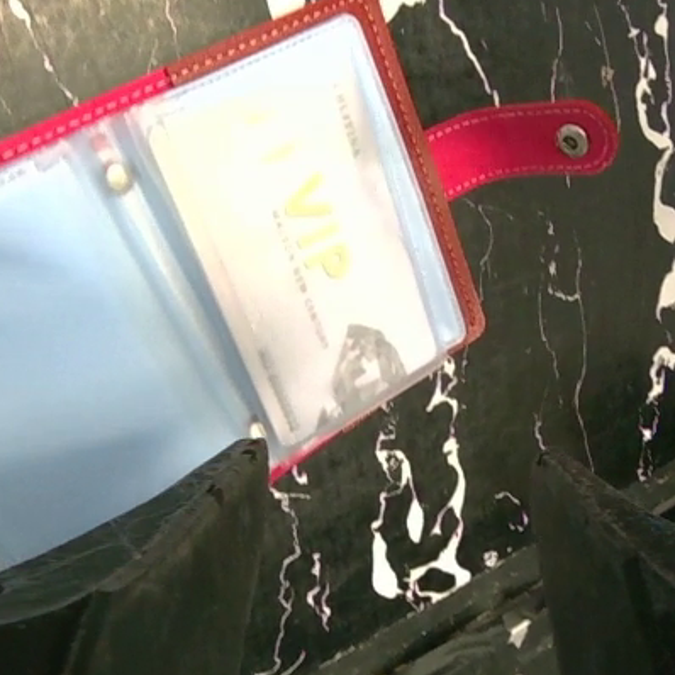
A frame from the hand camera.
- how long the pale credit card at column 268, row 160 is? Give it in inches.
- roughly 3.4 inches
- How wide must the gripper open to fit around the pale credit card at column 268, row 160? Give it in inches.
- roughly 2.1 inches
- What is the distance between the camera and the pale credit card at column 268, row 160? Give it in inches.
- roughly 6.9 inches
